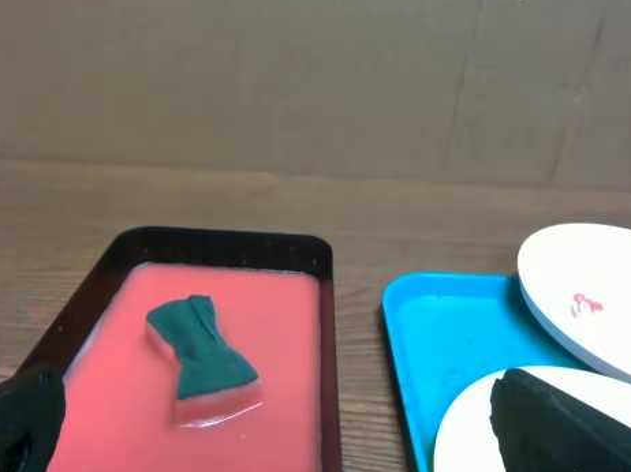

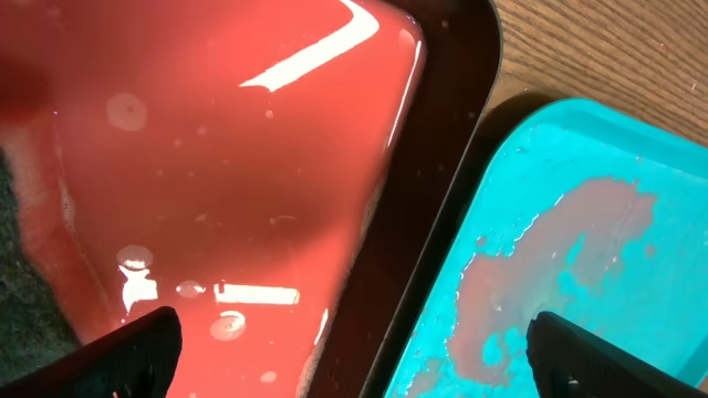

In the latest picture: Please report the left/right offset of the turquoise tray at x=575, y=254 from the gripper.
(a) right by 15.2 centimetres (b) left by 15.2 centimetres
(a) right by 15.2 centimetres
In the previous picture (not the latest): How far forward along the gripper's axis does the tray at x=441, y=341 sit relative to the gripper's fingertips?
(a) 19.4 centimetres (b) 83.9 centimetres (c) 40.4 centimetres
(a) 19.4 centimetres
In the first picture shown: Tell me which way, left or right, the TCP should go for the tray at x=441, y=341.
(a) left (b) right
(b) right
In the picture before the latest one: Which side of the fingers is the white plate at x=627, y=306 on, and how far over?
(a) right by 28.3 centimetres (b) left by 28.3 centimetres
(a) right by 28.3 centimetres
